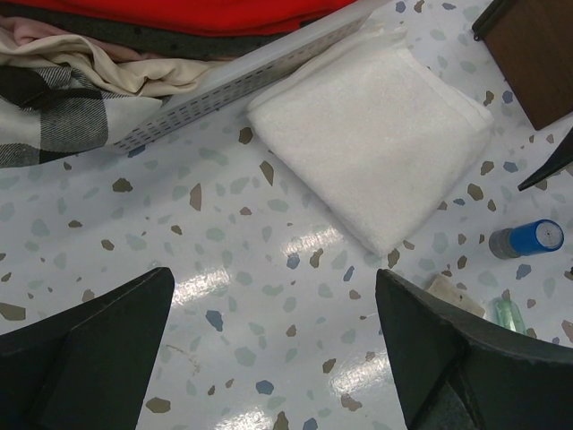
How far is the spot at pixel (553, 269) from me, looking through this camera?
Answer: roughly 13.3 in
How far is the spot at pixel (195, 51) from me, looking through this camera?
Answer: roughly 9.1 in
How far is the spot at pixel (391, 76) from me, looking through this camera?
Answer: roughly 13.2 in
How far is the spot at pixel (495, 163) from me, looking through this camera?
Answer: roughly 14.2 in
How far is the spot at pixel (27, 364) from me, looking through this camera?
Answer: roughly 2.6 in
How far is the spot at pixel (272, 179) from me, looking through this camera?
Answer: roughly 13.7 in
